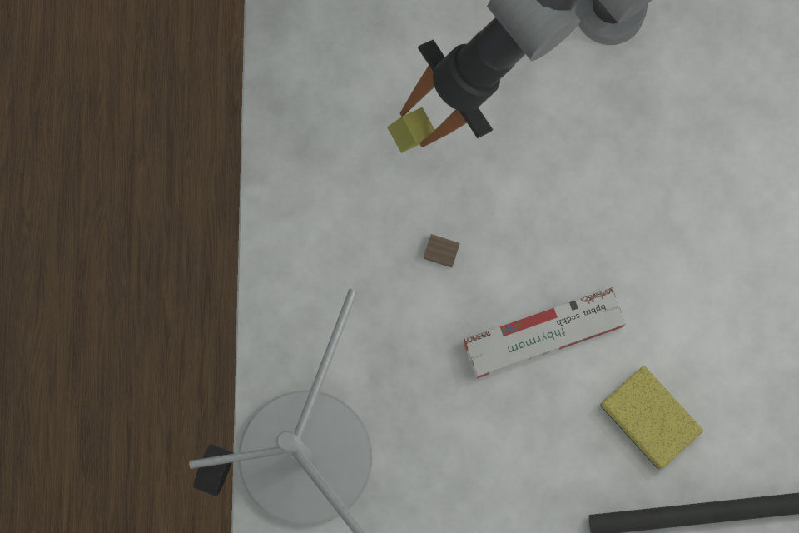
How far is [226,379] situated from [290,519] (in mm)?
958

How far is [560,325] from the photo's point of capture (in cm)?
211.0

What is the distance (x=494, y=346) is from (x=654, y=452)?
0.738ft

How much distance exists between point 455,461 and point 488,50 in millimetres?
538

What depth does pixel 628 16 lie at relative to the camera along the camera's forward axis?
209.7 centimetres

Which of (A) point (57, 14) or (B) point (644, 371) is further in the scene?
(A) point (57, 14)

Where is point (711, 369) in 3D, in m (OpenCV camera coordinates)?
(0.375, 0.124, 2.136)

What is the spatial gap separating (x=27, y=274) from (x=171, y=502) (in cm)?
46.7

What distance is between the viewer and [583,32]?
219.8 cm

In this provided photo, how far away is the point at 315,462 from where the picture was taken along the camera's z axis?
6.914 feet

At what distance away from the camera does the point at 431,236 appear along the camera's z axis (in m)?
2.147

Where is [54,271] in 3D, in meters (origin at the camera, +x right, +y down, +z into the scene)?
(-0.596, 0.009, 3.066)

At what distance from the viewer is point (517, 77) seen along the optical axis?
2.194m

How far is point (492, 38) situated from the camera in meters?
1.827

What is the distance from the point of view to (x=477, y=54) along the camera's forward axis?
1.850 m

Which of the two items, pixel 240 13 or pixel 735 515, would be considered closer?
pixel 735 515

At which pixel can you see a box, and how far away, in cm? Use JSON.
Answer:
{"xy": [544, 332], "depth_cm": 210.9}

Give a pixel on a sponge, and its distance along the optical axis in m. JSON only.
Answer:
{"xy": [652, 417], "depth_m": 2.096}
